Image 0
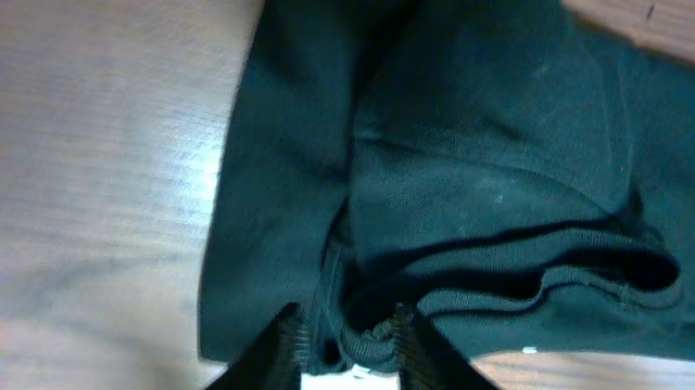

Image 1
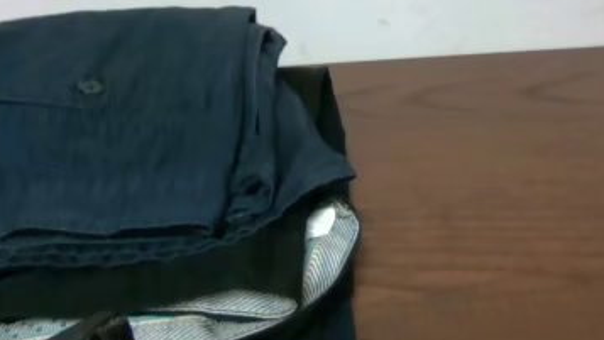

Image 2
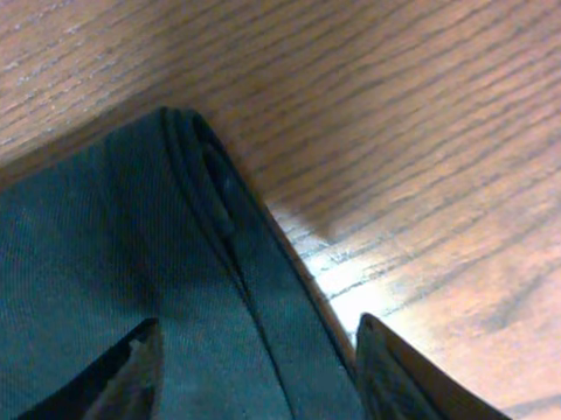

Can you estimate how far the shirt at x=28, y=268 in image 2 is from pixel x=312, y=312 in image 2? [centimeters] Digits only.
8.7

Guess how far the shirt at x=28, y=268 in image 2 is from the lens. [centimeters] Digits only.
10.6

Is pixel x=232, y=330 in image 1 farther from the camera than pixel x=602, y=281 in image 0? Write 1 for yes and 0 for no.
1

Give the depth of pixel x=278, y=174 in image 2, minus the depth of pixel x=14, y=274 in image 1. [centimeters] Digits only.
-17.5

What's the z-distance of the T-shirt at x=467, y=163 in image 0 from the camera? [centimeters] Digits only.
12.5

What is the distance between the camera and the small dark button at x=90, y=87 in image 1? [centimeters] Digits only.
34.4

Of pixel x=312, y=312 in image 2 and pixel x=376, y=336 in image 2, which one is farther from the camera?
pixel x=312, y=312 in image 2

